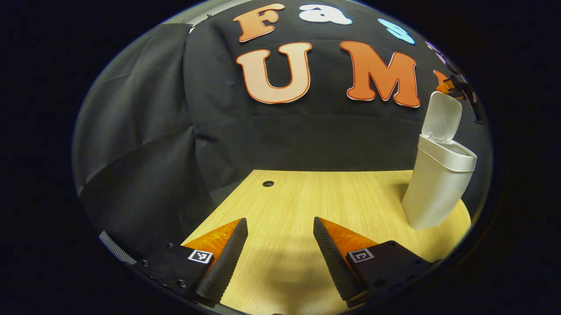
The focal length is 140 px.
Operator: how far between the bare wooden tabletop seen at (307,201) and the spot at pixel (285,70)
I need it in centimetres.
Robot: 48.3
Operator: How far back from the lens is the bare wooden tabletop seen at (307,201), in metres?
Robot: 0.402
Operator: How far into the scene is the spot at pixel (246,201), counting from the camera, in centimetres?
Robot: 43.1
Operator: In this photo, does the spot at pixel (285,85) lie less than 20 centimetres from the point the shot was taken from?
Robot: no
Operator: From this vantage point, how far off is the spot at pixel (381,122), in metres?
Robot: 0.370
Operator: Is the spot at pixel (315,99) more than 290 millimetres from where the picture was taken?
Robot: yes
